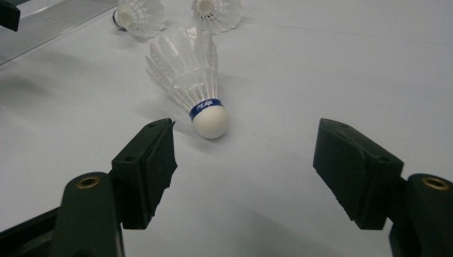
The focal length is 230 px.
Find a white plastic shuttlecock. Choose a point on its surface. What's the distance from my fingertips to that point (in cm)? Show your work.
Where the fingertips would meet: at (244, 142), depth ≈ 11.2 cm
White plastic shuttlecock: at (182, 58), depth ≈ 17.0 cm
Forward = object depth - fingertip depth = 17.0 - 11.2 = 5.8 cm
Right of the fingertips ≈ -4.1 cm
Down from the fingertips ≈ -5.8 cm
Total distance = sqrt(forward^2 + right^2 + down^2) = sqrt(5.8^2 + (-4.1)^2 + (-5.8)^2) = 9.2 cm
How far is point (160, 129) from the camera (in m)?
0.088
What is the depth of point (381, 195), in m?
0.069
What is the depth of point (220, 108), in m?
0.161
